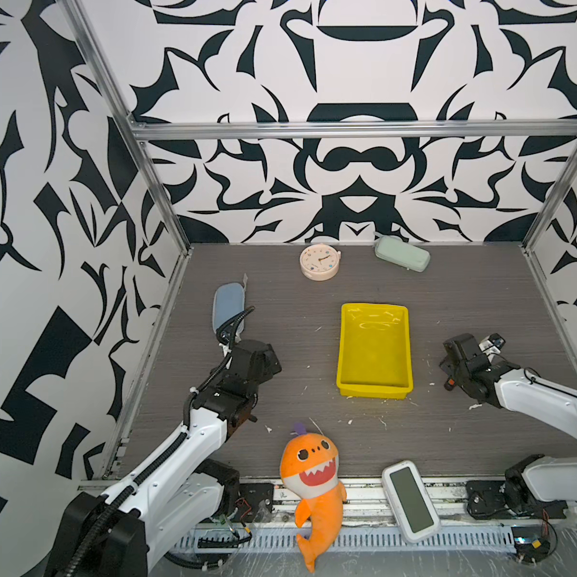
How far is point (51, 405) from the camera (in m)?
0.702
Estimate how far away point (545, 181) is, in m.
1.095
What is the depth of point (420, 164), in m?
1.061
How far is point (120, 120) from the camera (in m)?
0.922
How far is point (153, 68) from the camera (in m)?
0.856
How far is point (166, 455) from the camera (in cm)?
48.6
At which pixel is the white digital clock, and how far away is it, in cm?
(416, 515), 69.9 cm
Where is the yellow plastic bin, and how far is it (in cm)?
(375, 360), 97.4 cm
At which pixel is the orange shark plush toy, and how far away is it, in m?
(309, 465), 0.719 m
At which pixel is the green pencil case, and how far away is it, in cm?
(415, 257), 116.7 cm
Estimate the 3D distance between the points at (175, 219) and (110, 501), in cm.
92.9
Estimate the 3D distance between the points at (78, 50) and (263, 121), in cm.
41.3
